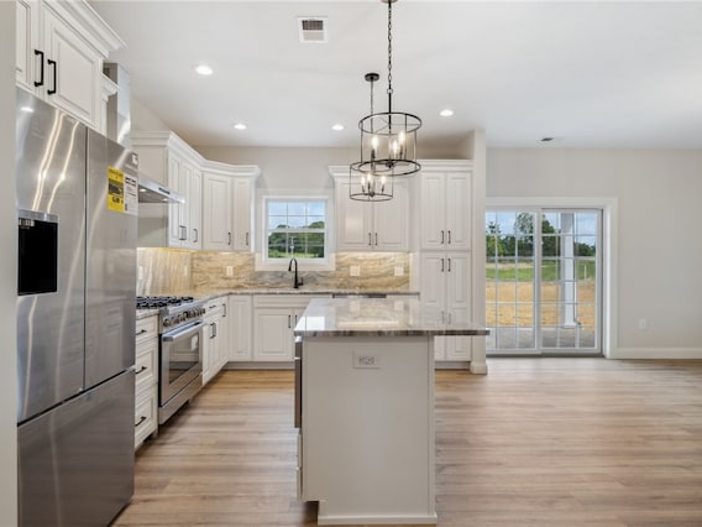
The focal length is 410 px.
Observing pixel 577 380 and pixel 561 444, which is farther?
pixel 577 380

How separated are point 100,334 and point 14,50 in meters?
1.17

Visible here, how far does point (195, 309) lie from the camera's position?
3.59m

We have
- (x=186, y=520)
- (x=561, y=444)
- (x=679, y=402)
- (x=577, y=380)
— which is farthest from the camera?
(x=577, y=380)

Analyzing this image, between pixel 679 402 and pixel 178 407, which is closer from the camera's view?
pixel 178 407

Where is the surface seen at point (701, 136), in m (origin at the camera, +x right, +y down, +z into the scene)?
(4.20, -1.52, 5.12)

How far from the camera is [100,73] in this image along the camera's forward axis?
217cm

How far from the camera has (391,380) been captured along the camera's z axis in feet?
6.60

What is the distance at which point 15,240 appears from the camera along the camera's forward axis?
1.08 m

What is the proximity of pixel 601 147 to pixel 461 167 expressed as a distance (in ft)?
7.13

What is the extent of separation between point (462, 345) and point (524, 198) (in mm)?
2163

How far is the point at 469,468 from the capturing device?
8.32 feet

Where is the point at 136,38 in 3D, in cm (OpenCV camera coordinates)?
(-146, -153, 277)

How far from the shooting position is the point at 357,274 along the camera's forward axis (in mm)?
5447

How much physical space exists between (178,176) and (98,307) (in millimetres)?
2619

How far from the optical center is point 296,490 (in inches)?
89.2

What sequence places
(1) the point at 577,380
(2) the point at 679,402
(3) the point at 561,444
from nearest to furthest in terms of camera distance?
(3) the point at 561,444, (2) the point at 679,402, (1) the point at 577,380

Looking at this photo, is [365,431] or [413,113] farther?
[413,113]

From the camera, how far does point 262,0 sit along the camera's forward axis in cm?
240

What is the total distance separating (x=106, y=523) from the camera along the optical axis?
1884 millimetres

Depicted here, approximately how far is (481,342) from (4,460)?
4495 millimetres

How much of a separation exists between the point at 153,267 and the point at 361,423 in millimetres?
3066

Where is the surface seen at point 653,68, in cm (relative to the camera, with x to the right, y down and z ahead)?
(237, -153, 334)
